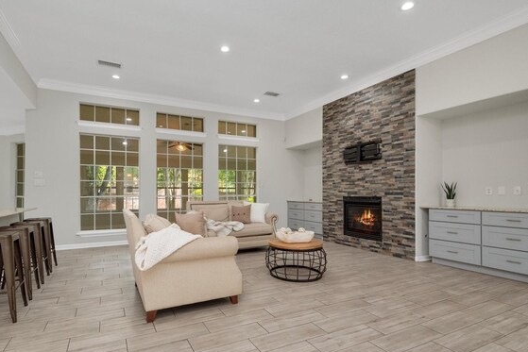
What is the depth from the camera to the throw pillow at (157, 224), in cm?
302.9
